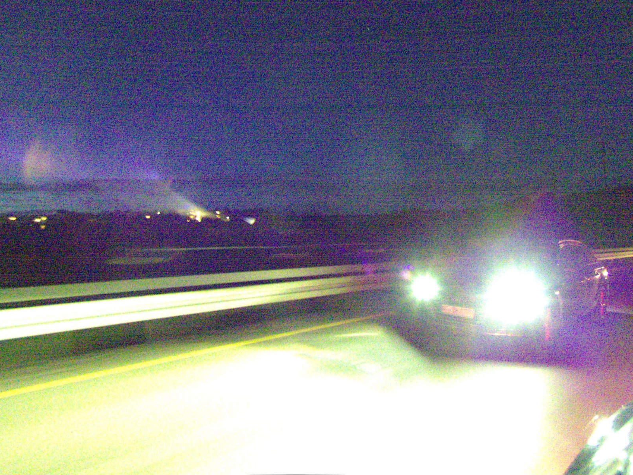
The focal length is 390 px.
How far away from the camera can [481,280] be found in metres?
5.76

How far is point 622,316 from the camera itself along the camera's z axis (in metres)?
7.52

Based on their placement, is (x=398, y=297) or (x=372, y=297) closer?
(x=398, y=297)

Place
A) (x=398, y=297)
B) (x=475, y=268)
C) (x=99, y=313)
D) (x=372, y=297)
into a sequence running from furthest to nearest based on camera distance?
(x=99, y=313) > (x=372, y=297) > (x=398, y=297) > (x=475, y=268)

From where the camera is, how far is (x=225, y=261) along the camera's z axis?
61.4 feet

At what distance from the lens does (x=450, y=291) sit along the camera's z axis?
6.16 metres

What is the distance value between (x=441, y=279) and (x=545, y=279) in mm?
1411

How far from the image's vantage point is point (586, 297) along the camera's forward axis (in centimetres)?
648

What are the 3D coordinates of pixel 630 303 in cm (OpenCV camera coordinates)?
(690, 140, 904)

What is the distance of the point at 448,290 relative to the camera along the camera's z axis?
6101 mm

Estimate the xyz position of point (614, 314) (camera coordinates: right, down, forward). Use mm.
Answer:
(5584, 1397, 7687)

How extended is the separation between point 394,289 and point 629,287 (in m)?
7.18

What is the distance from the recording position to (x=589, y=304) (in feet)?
21.5

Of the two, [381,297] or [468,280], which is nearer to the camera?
[468,280]

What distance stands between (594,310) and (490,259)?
212 centimetres

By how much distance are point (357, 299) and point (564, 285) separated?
5503mm

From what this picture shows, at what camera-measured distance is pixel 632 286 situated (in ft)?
39.4

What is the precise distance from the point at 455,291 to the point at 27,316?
503 inches

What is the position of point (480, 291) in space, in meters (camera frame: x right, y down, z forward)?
(2.28, 0.72, 5.62)

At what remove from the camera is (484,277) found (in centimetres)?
594

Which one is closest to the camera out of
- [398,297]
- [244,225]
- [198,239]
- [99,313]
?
[398,297]

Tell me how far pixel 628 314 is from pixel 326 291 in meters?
5.77

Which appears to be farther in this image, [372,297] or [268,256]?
[268,256]
